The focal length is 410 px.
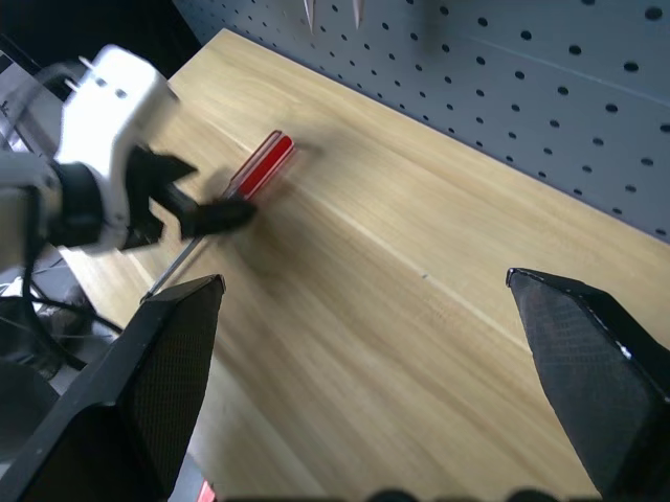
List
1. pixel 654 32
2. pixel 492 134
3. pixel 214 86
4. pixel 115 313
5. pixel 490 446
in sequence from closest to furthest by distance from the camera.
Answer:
pixel 654 32
pixel 490 446
pixel 492 134
pixel 115 313
pixel 214 86

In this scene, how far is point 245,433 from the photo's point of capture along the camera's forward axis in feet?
0.876

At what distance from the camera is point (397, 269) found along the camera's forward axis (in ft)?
0.925

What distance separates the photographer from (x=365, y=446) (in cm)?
24.2

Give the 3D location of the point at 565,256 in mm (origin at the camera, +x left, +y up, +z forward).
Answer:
(-144, -3, 251)

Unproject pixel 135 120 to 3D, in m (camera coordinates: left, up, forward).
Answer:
(0.112, 0.075, 0.236)

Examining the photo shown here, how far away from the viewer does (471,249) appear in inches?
10.67

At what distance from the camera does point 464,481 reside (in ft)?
0.723

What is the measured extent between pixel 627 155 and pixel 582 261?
0.066 meters

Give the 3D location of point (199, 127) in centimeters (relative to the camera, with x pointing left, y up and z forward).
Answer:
(13.0, 12.3, 40.9)

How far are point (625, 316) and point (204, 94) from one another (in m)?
0.436

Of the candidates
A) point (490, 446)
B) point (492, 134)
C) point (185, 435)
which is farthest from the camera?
point (492, 134)

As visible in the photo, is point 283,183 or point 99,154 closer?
point 99,154

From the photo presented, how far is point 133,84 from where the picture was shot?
0.235 m

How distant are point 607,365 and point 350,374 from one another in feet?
0.678

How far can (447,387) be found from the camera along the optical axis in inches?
9.55

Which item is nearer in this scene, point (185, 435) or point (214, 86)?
point (185, 435)

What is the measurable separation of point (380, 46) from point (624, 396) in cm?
28.0

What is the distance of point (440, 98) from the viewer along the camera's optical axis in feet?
0.932

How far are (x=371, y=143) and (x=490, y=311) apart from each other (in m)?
0.160

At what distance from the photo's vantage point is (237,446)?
26.5 centimetres

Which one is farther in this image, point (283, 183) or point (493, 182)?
point (283, 183)

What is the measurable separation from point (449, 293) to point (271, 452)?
0.150 meters
